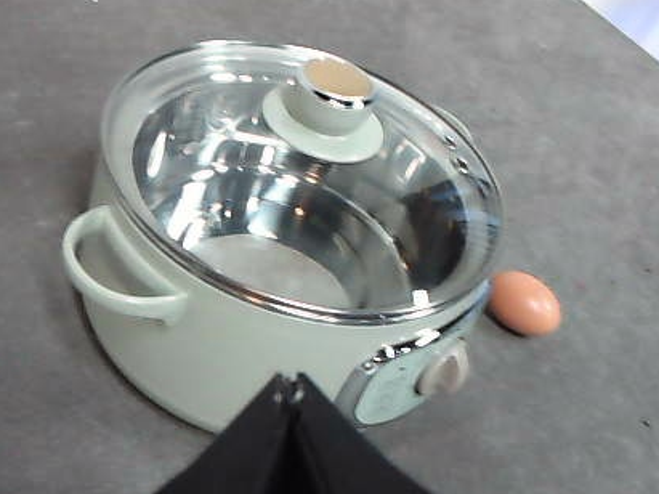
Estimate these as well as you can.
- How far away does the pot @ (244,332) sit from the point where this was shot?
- 347 millimetres
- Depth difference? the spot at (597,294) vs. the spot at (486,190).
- 176 millimetres
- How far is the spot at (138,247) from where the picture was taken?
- 351 millimetres
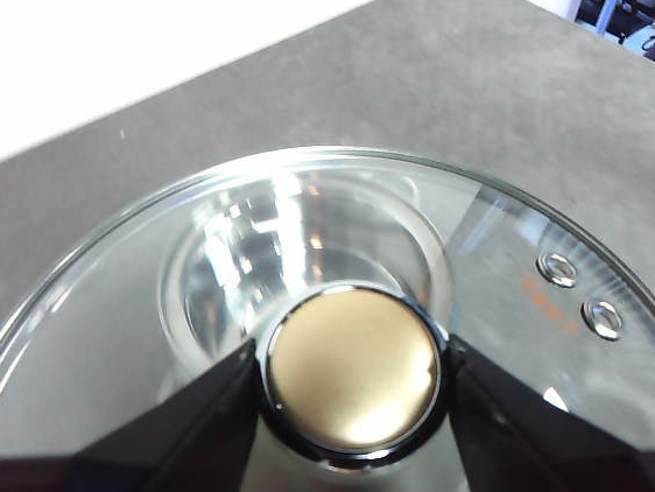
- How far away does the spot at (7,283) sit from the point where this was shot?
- 584 millimetres
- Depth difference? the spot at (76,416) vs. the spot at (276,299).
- 194 millimetres
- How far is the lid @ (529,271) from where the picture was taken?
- 234 millimetres
